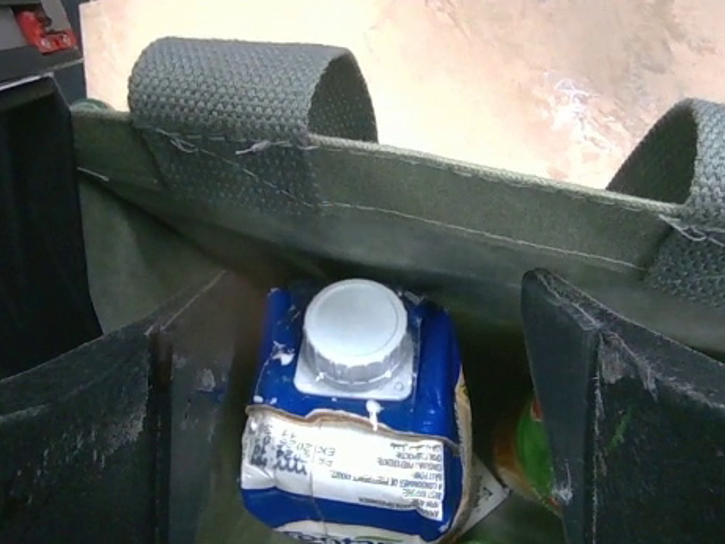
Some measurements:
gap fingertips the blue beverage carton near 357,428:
0.043m
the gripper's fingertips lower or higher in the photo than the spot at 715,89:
lower
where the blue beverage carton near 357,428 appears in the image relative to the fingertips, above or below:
below
